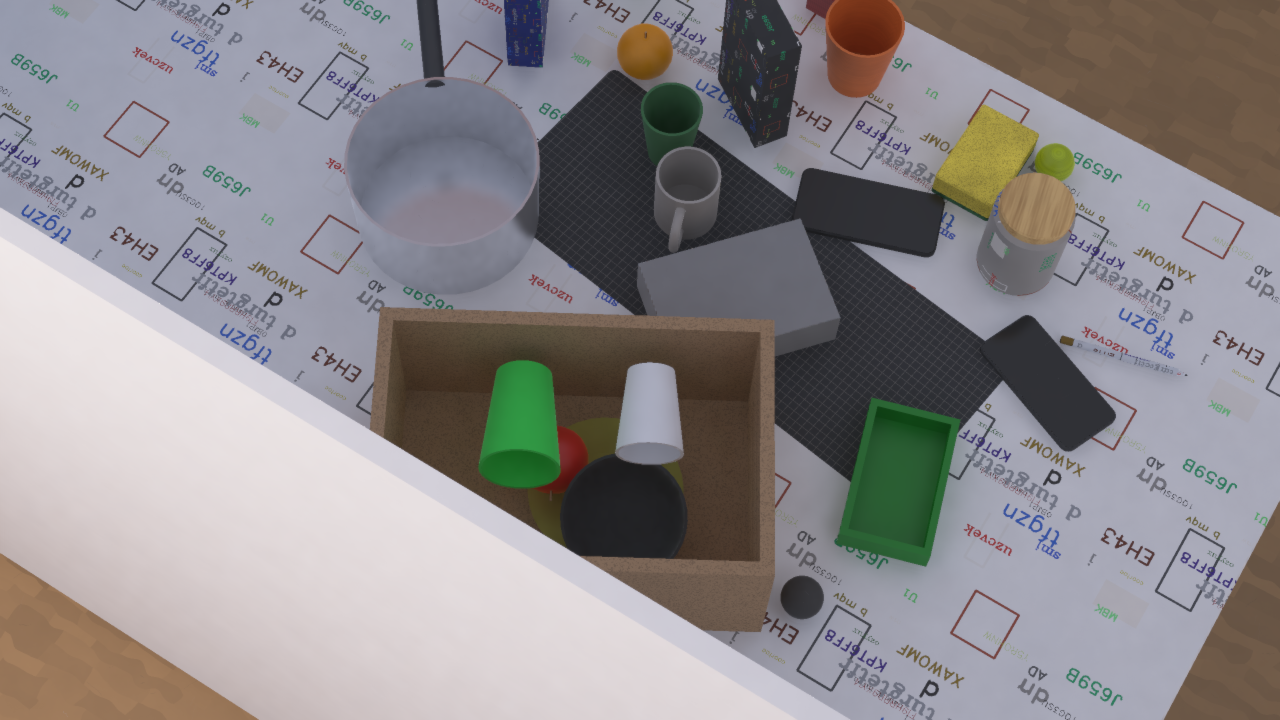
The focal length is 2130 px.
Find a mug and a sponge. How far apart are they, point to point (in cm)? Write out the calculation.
Mug: pixel (686, 194), depth ~ 229.3 cm
Sponge: pixel (984, 161), depth ~ 228.4 cm
Gap across the image ~ 32.2 cm
Depth gap = 229.3 - 228.4 = 0.9 cm
Straight-line distance = sqrt(gap across the image**2 + depth gap**2) = sqrt(32.2**2 + 0.9**2) = 32.2 cm
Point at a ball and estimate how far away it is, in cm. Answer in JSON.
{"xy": [802, 597], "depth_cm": 206.7}
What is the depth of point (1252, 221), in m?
2.301
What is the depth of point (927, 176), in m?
2.315
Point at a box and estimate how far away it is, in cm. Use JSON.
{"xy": [759, 67], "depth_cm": 219.6}
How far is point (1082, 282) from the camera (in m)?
2.265
